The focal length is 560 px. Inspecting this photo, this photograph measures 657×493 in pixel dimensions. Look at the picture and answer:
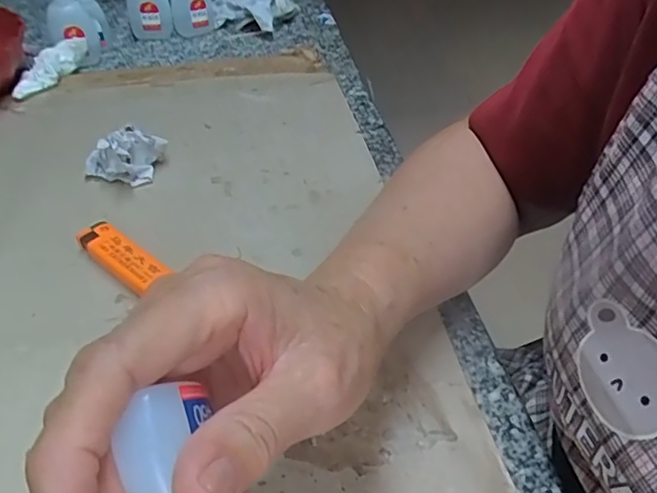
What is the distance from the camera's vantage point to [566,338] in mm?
234

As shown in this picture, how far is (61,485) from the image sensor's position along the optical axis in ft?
0.407

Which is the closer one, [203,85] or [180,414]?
[180,414]

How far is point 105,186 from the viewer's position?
0.412 m

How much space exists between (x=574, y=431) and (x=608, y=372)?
0.032 meters

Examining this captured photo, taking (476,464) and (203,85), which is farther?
(203,85)

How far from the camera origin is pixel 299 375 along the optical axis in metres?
0.167

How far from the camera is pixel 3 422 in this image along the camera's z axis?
274mm

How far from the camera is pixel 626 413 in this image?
203mm

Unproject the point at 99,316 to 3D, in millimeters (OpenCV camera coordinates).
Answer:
(-133, 41, 326)

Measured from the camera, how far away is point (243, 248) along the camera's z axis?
0.365 meters

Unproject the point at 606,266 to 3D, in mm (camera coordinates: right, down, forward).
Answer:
(106, 8, 215)

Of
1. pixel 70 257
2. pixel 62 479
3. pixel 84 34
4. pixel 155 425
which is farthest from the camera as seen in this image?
pixel 84 34

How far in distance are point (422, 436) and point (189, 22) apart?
55.2 cm

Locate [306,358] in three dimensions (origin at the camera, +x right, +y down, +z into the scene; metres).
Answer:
(-0.007, 0.034, 0.172)

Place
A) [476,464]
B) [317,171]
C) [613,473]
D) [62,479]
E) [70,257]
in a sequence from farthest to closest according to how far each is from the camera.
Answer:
1. [317,171]
2. [70,257]
3. [476,464]
4. [613,473]
5. [62,479]

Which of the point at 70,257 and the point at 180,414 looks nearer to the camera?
the point at 180,414

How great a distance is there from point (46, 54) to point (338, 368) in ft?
1.737

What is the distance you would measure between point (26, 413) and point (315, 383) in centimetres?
18.7

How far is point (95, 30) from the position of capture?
1.976ft

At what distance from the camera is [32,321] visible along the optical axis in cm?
32.5

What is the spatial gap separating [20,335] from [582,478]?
295mm

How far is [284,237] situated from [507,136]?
0.495 feet
